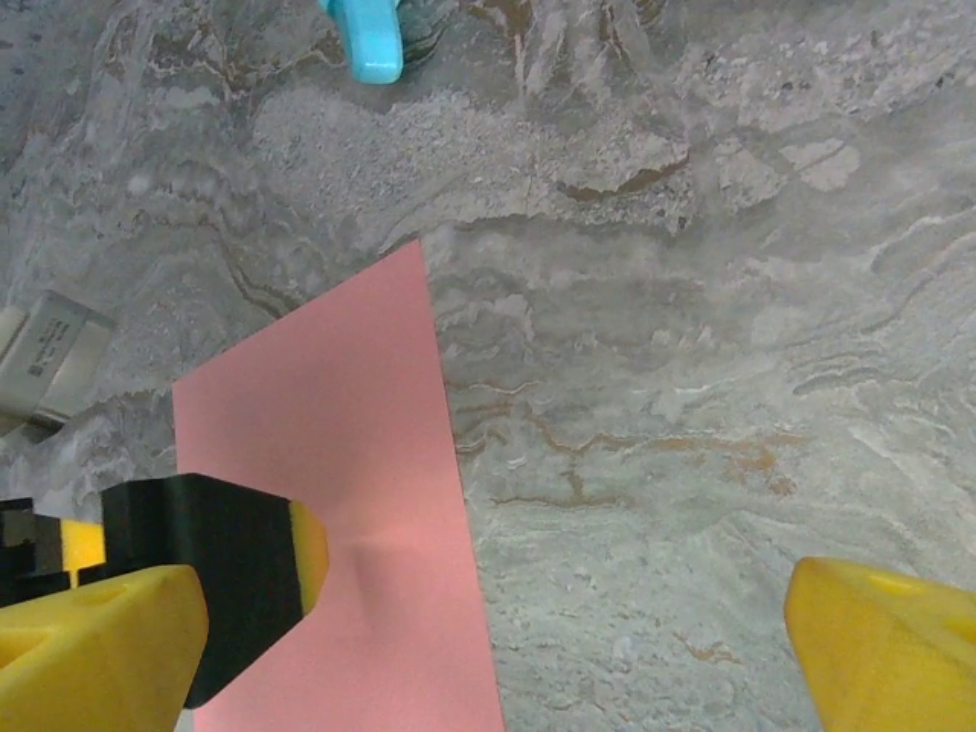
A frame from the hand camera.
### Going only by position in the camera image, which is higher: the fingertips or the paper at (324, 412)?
The paper at (324, 412).

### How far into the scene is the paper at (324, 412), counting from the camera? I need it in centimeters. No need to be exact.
Around 24 centimeters.

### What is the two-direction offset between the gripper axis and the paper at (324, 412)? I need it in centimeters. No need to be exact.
Left by 7 centimeters, down by 5 centimeters.

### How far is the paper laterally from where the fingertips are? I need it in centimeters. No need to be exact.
Left by 7 centimeters.

